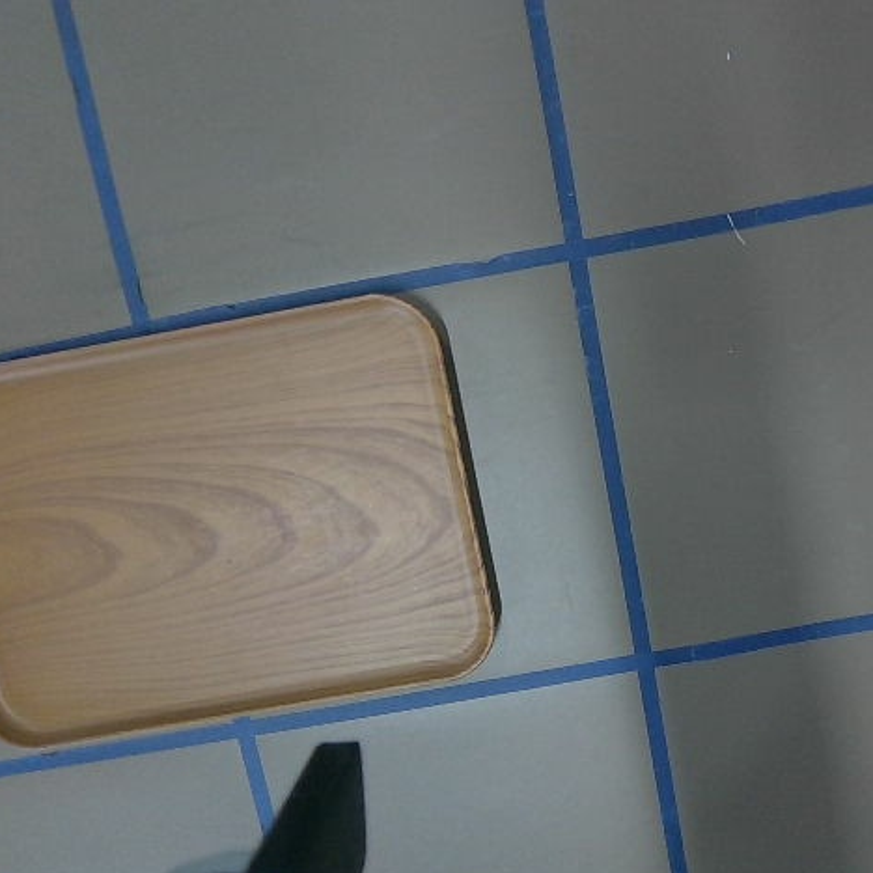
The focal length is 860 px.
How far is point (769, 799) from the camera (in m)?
0.525
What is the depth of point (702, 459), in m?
0.490
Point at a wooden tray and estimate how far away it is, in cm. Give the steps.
Location: (215, 521)
Endpoints: (172, 332), (239, 712)
Apparent span = √((239 - 172)² + (712 - 332)²) = 386 px
Actual span ≈ 22.5 cm
Distance = focal length × actual span / apparent span = 860 × 22.5 / 386 = 50.1 cm
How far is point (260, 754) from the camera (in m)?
0.519
